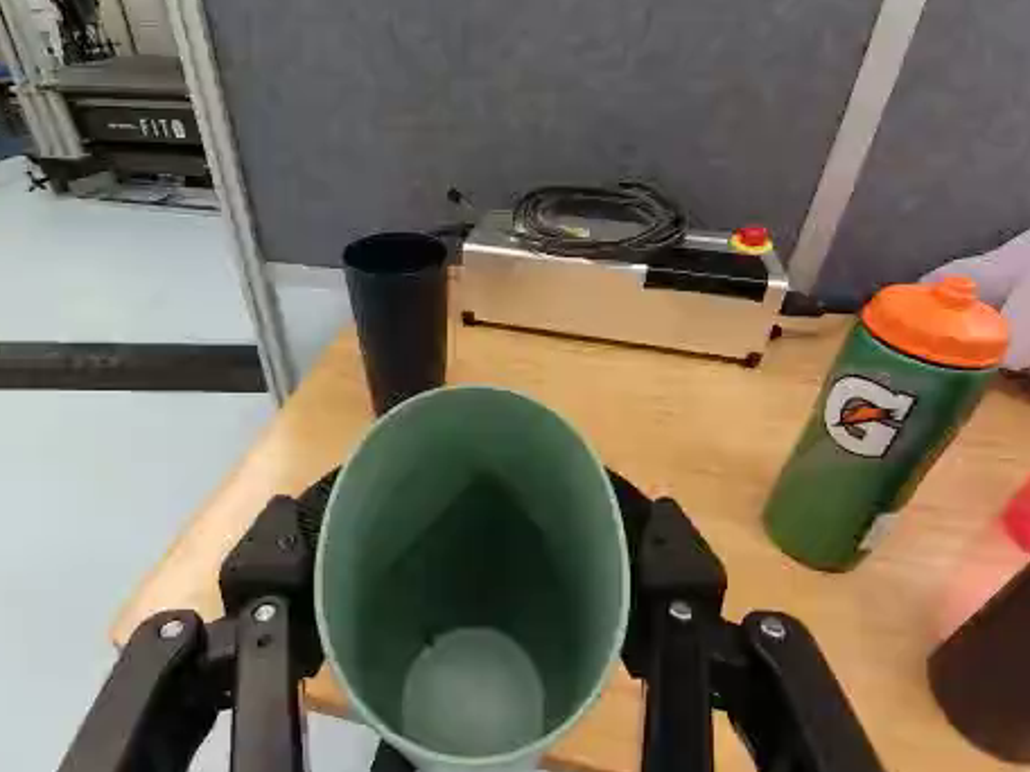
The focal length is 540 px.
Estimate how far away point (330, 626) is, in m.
0.126
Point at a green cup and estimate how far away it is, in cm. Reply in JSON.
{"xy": [473, 590], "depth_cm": 21.3}
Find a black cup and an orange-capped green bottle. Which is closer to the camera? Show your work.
Black cup: pixel (389, 285), depth ~ 40.9 cm
Orange-capped green bottle: pixel (924, 344), depth ~ 28.9 cm
Compare the depths: 28.9 < 40.9
Closer: orange-capped green bottle
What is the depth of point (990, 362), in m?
0.285
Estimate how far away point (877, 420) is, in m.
0.318
